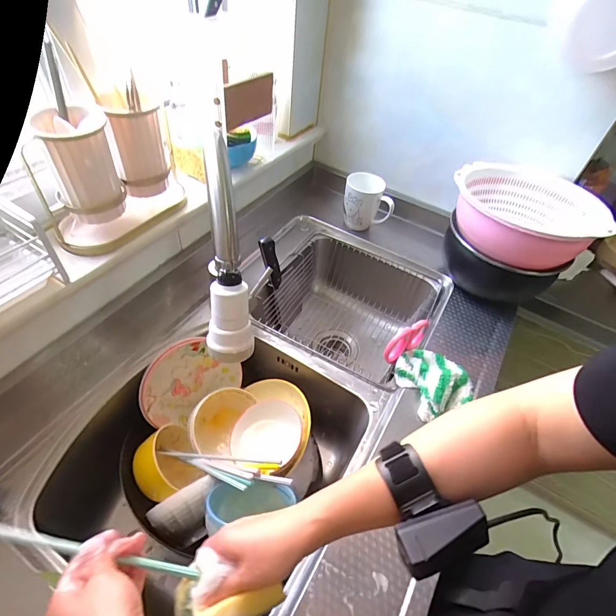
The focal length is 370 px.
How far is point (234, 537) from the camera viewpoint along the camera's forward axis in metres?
0.312

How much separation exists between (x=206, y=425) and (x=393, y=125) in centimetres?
83.9

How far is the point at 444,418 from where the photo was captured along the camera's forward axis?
12.92 inches

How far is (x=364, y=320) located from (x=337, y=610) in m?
0.596

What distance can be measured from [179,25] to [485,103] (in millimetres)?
653

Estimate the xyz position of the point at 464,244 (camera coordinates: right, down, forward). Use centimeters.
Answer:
(29.0, -11.8, 68.0)

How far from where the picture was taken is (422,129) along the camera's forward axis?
2.977 feet

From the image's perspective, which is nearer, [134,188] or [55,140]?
[55,140]

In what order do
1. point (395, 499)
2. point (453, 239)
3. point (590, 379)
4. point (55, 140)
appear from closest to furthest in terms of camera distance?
1. point (590, 379)
2. point (395, 499)
3. point (55, 140)
4. point (453, 239)

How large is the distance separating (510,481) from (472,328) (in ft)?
1.395

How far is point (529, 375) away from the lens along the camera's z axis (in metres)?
0.885

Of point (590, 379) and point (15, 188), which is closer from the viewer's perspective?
point (590, 379)

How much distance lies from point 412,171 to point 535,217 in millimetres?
453

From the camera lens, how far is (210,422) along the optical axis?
645 mm

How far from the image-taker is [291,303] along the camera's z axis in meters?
0.838

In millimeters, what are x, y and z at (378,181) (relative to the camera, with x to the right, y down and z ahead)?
(152, -273, 790)

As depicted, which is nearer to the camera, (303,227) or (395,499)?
(395,499)

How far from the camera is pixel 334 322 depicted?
2.986 ft

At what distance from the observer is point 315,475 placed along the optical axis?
0.629 m

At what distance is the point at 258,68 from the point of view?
75.0cm

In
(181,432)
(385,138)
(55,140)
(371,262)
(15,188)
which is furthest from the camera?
(385,138)

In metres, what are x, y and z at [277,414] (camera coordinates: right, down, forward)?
(-0.050, 0.173, 0.598)

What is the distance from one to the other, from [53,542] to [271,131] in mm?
716
